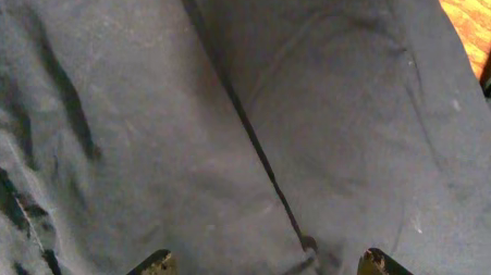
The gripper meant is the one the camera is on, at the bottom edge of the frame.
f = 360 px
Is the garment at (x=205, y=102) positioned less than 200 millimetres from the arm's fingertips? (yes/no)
yes
